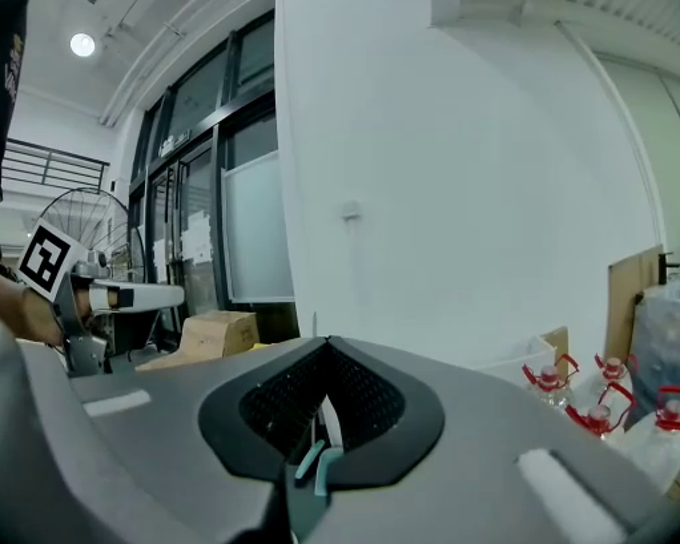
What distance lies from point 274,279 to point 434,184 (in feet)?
4.10

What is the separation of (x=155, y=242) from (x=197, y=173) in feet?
3.91

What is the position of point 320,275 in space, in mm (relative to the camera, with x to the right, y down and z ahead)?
(-103, 22, 1044)

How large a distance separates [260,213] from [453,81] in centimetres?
157.7

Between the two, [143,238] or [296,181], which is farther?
[143,238]

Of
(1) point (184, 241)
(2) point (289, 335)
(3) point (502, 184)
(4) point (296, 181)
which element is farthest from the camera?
(1) point (184, 241)

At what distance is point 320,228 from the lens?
1.02 metres

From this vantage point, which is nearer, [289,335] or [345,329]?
[345,329]

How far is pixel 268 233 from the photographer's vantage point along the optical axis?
1.48 m

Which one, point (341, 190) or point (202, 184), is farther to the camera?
point (202, 184)

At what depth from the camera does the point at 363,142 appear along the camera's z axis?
88.8cm

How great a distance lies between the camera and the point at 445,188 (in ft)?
2.64

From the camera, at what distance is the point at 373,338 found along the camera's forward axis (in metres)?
0.99

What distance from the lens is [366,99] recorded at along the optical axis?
84.6 centimetres

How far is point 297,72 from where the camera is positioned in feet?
3.09

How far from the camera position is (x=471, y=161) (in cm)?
74.7

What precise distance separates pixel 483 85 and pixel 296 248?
134.9cm

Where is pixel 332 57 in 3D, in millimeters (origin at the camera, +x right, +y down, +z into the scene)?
(-35, -1356, 856)

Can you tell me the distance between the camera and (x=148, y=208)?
1994 millimetres

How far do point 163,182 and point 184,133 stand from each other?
0.72 meters

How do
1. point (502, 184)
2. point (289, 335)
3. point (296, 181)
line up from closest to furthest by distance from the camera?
point (502, 184) < point (296, 181) < point (289, 335)

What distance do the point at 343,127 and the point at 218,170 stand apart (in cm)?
134.3

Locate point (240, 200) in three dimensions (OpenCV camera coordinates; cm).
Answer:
(-87.8, -61.3, 156.7)
